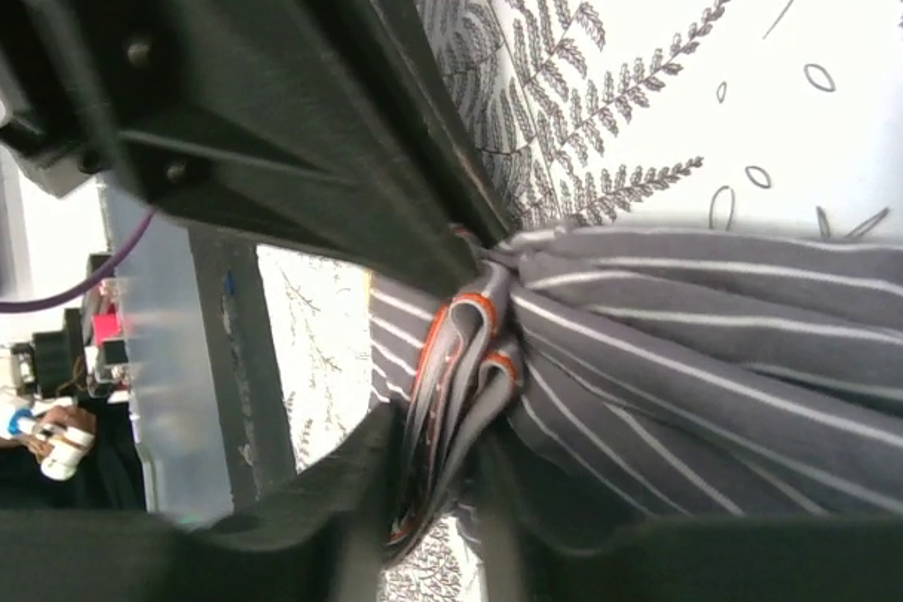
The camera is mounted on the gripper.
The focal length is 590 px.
Q: How far apart sideways are the gripper tips and the striped cloth seen at column 709, row 370, and in what direction?
A: 46 millimetres to the right
Q: What is the depth value of the striped cloth seen at column 709, row 370?
A: approximately 95 millimetres
